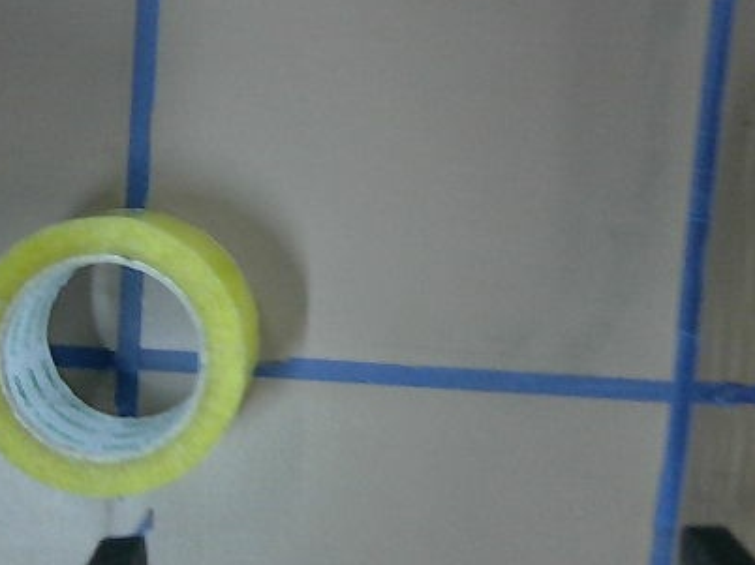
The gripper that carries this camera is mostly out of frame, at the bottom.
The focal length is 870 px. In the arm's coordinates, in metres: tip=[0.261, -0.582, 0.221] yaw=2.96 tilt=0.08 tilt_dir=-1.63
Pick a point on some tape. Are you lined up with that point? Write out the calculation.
Tape: at (79, 449)
Spot straight below the gripper: (381, 356)
Offset right in the image: about -0.120 m
Offset up in the image: about -0.027 m
Image right, in the arm's axes = (cos(yaw), sin(yaw)) = (cos(2.96), sin(2.96)) = (-0.984, 0.181)
Image up, in the arm's axes = (-sin(yaw), cos(yaw)) = (-0.181, -0.984)
Move = offset right * image right + offset up * image up = -0.120 * (-0.984, 0.181) + (-0.027) * (-0.181, -0.984) = (0.123, 0.005) m
New position = tip + move = (0.261, -0.582) + (0.123, 0.005) = (0.384, -0.577) m
Distance to move = sqrt(0.123^2 + 0.005^2) = 0.123 m
Lined up (within 0.02 m)? 0.123 >= 0.02, so no
